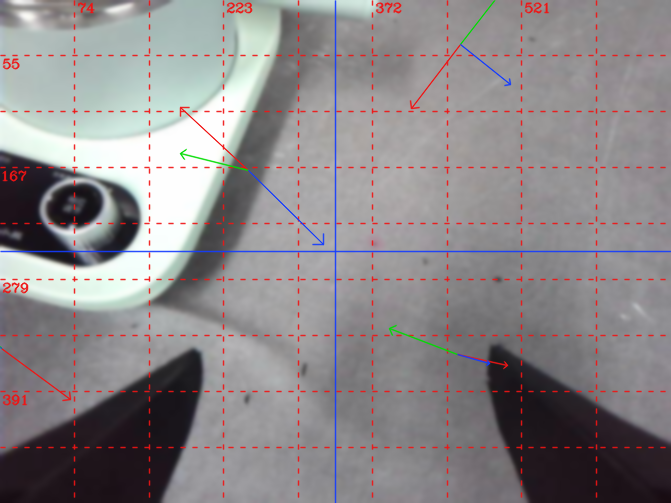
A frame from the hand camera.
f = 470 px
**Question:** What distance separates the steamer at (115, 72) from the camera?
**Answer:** 0.233m.

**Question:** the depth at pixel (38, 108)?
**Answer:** 0.251m.

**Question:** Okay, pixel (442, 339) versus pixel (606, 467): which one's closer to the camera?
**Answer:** Pixel (606, 467).

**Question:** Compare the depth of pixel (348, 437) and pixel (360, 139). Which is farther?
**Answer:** Pixel (360, 139).

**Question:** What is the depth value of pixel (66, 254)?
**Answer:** 0.240m.

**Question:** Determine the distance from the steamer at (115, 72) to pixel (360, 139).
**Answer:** 0.182m.

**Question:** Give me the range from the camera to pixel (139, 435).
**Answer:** 0.092m.

